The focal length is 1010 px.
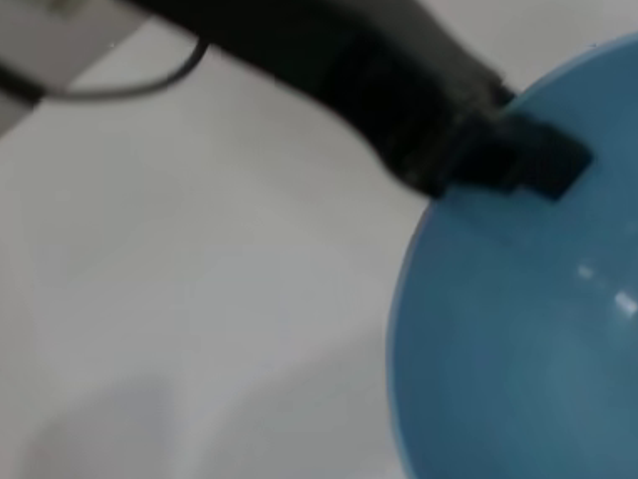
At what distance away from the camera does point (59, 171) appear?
0.616m

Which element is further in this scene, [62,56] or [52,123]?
[62,56]

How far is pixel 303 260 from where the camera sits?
457 mm

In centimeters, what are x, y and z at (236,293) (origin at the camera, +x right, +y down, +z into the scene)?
(-3.7, 2.5, 46.4)

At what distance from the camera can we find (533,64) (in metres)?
0.472

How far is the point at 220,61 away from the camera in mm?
612

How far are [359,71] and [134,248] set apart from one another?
0.287 metres

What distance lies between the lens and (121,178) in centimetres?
57.8

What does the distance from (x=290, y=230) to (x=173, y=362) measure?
0.264ft

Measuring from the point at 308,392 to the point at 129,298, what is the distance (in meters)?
0.134

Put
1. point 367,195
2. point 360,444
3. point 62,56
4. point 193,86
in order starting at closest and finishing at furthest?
point 360,444, point 367,195, point 193,86, point 62,56

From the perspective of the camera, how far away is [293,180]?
50.0 centimetres

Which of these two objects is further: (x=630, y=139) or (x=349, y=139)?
(x=349, y=139)

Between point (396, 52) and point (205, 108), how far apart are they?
337 millimetres

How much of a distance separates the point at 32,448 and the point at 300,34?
0.921 ft

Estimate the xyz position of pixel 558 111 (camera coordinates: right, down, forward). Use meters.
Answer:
(0.070, -0.038, 0.294)

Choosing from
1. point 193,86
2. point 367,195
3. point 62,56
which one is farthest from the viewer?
point 62,56

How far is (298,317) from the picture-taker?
1.424 feet

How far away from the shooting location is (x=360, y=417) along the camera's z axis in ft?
1.255

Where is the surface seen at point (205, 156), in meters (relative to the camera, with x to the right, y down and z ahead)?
(-0.061, -0.045, 0.552)

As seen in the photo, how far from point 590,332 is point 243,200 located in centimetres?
23.8

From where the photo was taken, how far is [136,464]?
0.425m

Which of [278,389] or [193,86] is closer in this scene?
[278,389]
